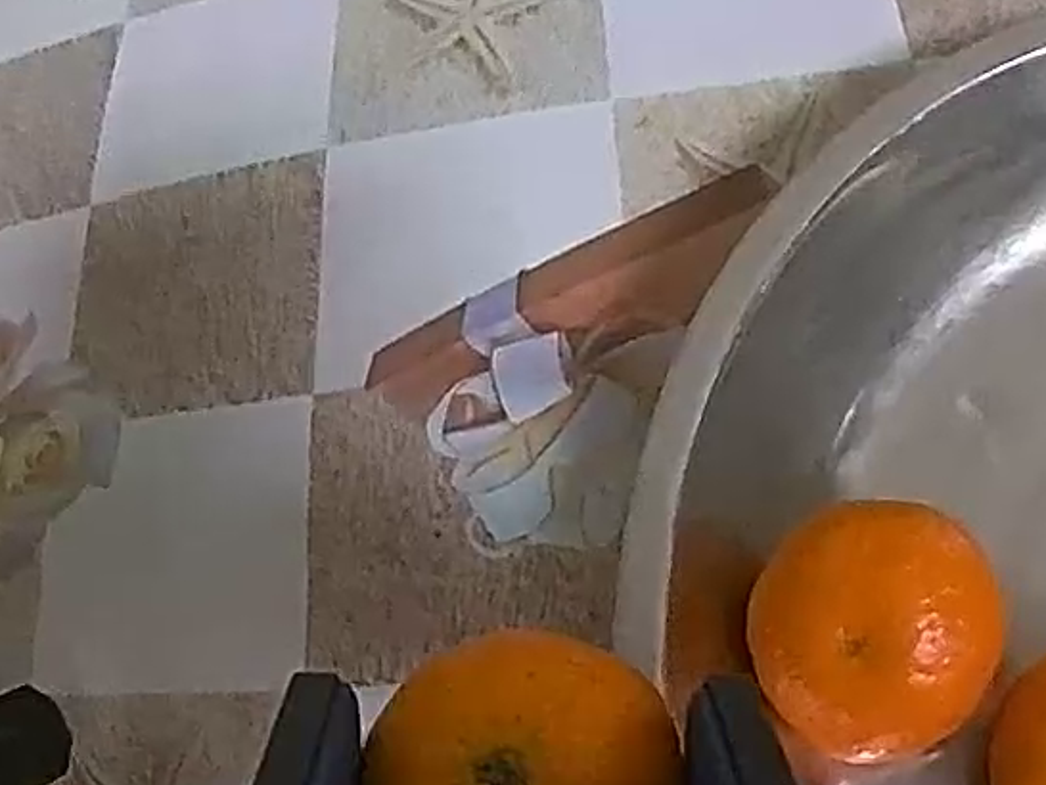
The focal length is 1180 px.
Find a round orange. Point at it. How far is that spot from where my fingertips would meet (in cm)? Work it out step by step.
Where the fingertips would meet: at (519, 729), depth ≈ 12.9 cm
Round orange: at (872, 607), depth ≈ 16.4 cm
Forward = object depth - fingertip depth = 16.4 - 12.9 = 3.5 cm
Right of the fingertips ≈ 5.2 cm
Down from the fingertips ≈ -0.7 cm
Straight-line distance = sqrt(forward^2 + right^2 + down^2) = sqrt(3.5^2 + 5.2^2 + (-0.7)^2) = 6.3 cm
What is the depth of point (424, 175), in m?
0.258
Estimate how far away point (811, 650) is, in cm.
16.7
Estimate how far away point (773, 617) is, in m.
0.172
